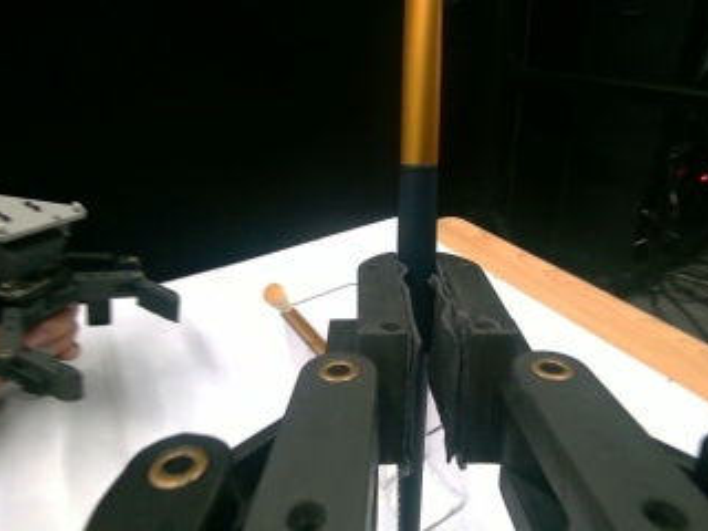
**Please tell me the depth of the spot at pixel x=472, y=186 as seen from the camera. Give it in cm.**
That's 163.3 centimeters.

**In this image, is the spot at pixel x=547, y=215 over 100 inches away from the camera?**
no

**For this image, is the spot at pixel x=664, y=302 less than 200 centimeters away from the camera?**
yes

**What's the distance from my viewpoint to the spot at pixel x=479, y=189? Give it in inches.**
63.7 inches or so.

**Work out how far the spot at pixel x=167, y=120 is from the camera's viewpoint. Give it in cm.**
I'd estimate 102.8 centimeters.

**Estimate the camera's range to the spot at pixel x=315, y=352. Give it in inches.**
It's roughly 11.2 inches from the lens.

